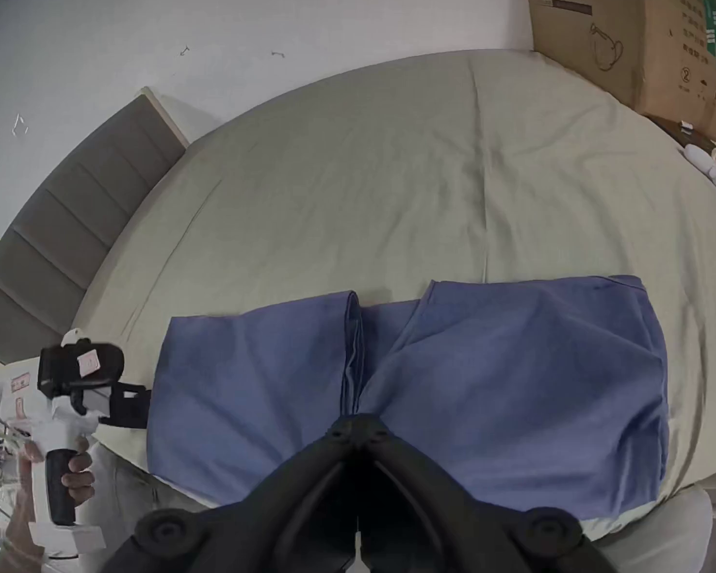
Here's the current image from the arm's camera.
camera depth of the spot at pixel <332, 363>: 7.4 inches
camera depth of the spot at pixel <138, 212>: 28.2 inches
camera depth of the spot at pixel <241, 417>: 7.3 inches
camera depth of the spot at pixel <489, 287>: 7.5 inches
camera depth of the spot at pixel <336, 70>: 32.3 inches
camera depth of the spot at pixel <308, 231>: 12.2 inches
